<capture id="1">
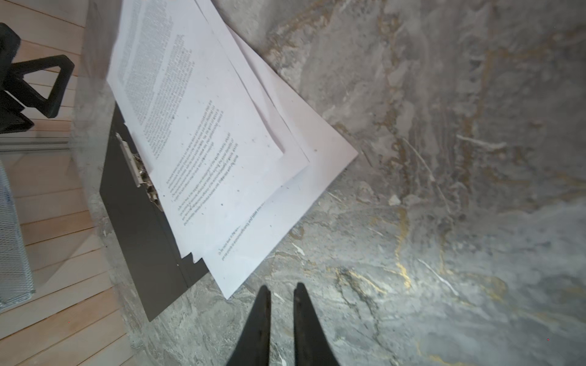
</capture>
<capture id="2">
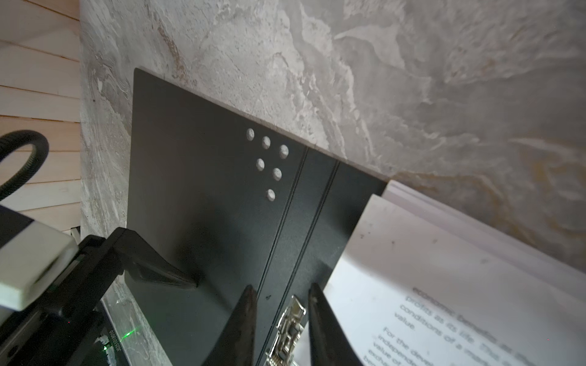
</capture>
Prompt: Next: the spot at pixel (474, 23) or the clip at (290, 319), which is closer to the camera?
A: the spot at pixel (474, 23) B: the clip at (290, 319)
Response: A: the spot at pixel (474, 23)

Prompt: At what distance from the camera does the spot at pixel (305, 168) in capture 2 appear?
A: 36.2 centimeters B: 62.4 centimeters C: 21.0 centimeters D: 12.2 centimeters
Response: D: 12.2 centimeters

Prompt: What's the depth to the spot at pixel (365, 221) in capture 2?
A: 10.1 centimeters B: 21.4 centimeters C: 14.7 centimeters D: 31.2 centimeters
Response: A: 10.1 centimeters

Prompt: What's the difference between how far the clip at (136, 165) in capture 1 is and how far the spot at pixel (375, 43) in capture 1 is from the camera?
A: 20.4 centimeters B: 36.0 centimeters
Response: A: 20.4 centimeters

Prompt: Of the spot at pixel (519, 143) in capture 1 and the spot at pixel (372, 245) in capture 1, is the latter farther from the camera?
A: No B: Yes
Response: B: Yes

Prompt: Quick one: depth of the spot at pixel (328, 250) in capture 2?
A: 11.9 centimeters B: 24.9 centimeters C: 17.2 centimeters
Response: A: 11.9 centimeters

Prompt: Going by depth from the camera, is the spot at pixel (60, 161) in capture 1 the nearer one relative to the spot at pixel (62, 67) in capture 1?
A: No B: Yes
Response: A: No

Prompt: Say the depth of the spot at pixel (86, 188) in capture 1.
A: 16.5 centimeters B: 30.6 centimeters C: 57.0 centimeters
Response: C: 57.0 centimeters

